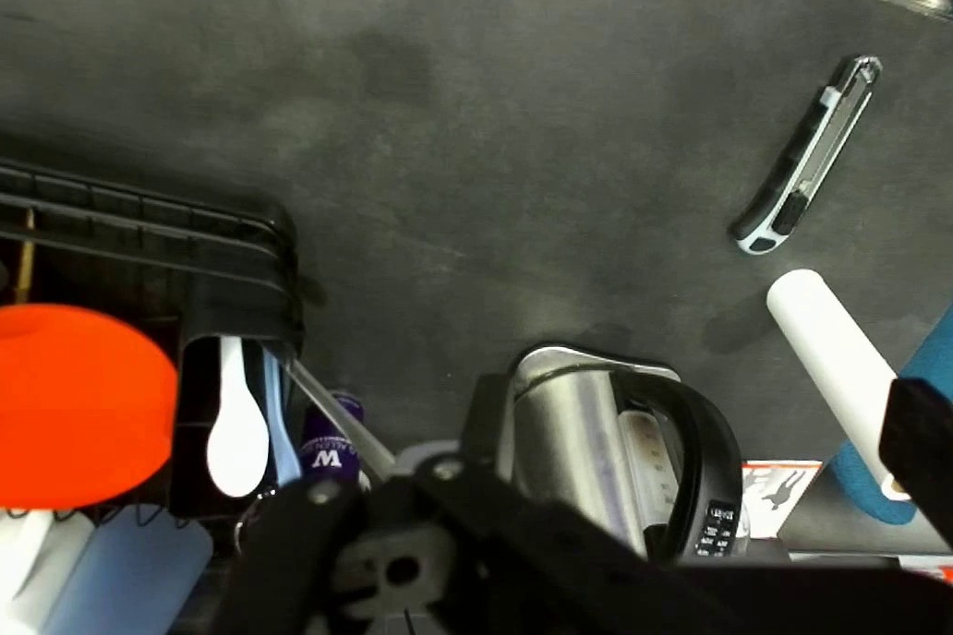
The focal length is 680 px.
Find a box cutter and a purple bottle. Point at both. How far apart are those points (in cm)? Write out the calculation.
Box cutter: at (809, 157), depth ≈ 50.4 cm
Purple bottle: at (330, 455), depth ≈ 54.9 cm
Offset in the image plane ≈ 43.8 cm
Depth offset = 54.9 − 50.4 = 4.5 cm
Distance = √(offset in the image plane² + depth offset²) = √(43.8² + 4.5²) = 44.0 cm
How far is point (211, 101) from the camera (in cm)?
41.4
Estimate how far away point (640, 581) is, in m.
0.082
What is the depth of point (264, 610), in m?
0.082
